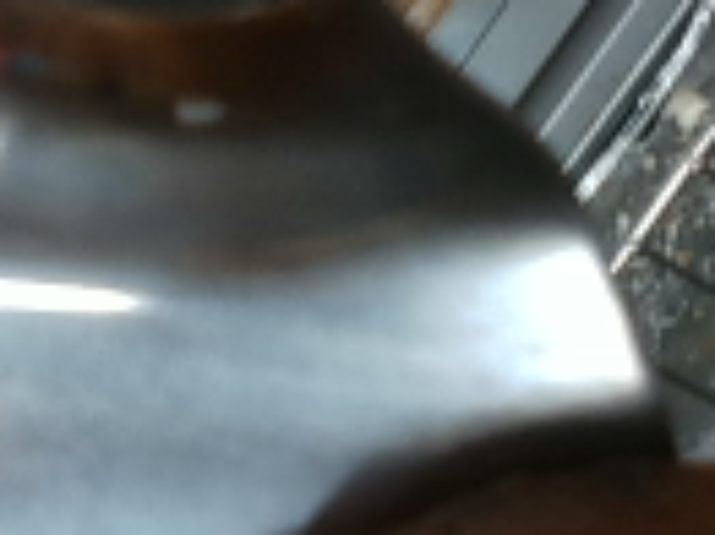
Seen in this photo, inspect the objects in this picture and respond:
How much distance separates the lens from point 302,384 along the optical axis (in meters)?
0.082

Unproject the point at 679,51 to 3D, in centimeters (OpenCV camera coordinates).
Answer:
(6.5, -4.3, 33.1)

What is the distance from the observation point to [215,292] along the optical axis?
80mm

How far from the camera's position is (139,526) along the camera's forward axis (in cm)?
8.4

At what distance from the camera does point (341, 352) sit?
0.082 m

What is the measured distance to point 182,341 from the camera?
0.081m

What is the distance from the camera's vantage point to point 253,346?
0.081 meters

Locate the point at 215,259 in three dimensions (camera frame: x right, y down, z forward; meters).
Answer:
(-0.007, 0.000, 0.080)

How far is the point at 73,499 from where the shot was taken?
0.083 metres

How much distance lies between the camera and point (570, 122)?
1.113 ft

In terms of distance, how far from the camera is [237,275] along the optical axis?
0.262 ft

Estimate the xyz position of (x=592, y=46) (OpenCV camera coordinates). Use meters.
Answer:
(0.048, -0.045, 0.335)
